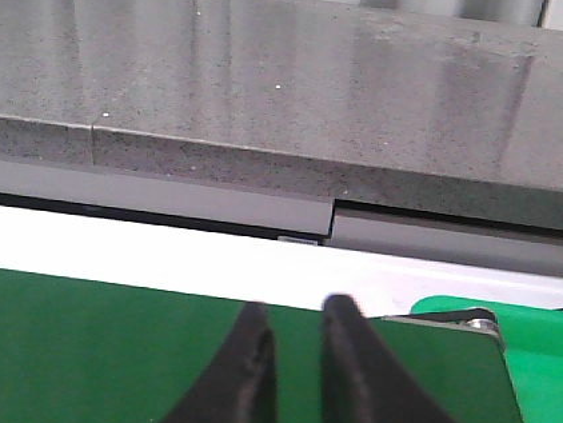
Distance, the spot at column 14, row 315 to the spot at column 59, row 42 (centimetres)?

Roughly 43.0 cm in a straight line.

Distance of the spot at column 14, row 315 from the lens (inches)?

Estimated at 15.8 in.

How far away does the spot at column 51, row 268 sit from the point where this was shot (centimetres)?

The depth is 54.6 cm.

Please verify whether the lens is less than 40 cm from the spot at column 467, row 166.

No

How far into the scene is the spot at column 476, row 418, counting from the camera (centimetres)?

Its depth is about 37.1 cm.

